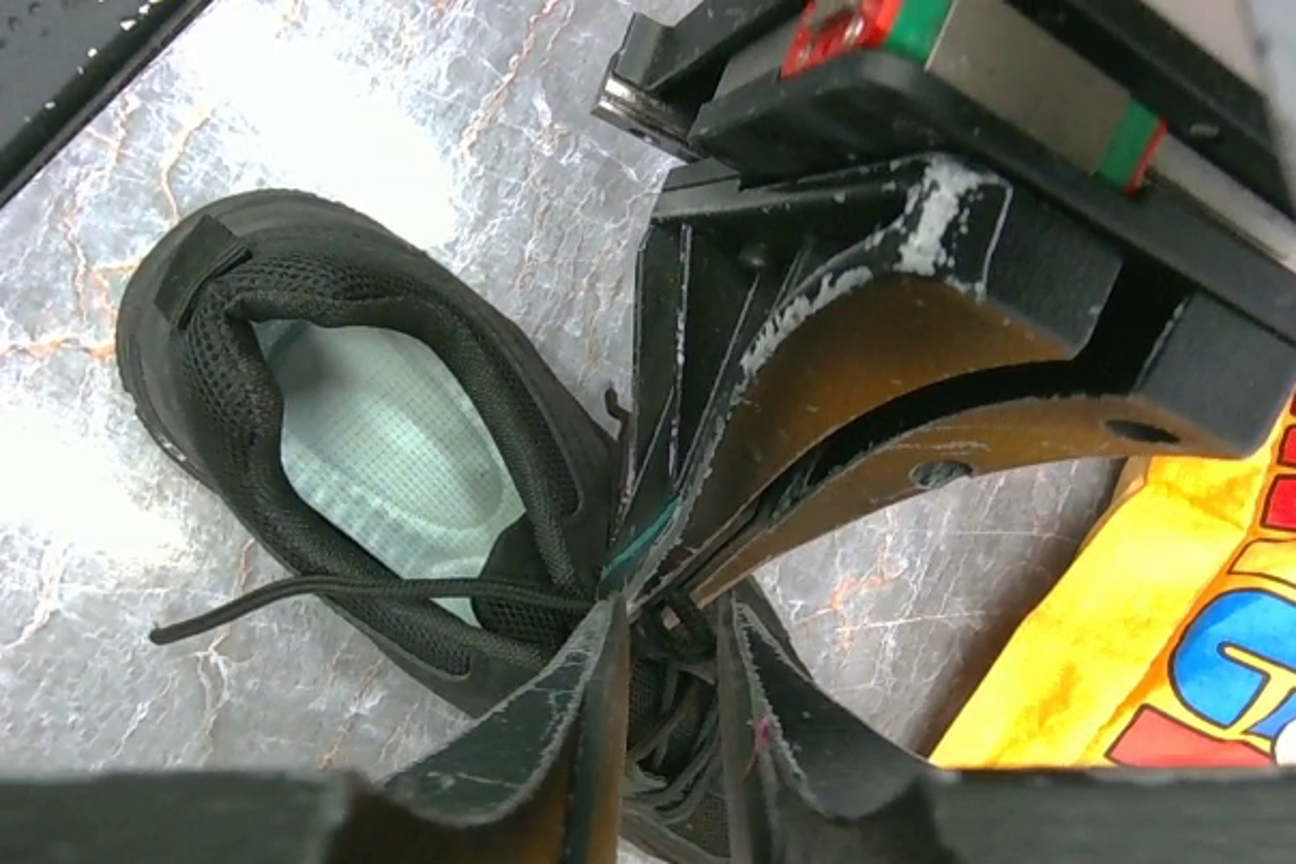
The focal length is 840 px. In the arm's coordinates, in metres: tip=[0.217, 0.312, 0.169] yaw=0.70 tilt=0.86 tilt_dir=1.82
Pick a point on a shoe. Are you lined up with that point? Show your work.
Shoe: pixel (383, 429)
Going straight down, the gripper lands at: (572, 584)
Error right in the picture: about -0.034 m
Error up in the picture: about 0.036 m
Picture right, in the arm's axes = (cos(yaw), sin(yaw)) = (cos(0.70), sin(0.70)) = (0.765, 0.644)
Picture up, in the arm's axes = (-sin(yaw), cos(yaw)) = (-0.644, 0.765)
Move = error right * picture right + error up * picture up = -0.034 * (0.765, 0.644) + 0.036 * (-0.644, 0.765) = (-0.049, 0.006) m
New position = tip + move = (0.217, 0.312) + (-0.049, 0.006) = (0.168, 0.318) m
Distance to move = sqrt((-0.049)^2 + 0.006^2) = 0.049 m
Lined up (within 0.02 m)? 0.049 >= 0.02, so no
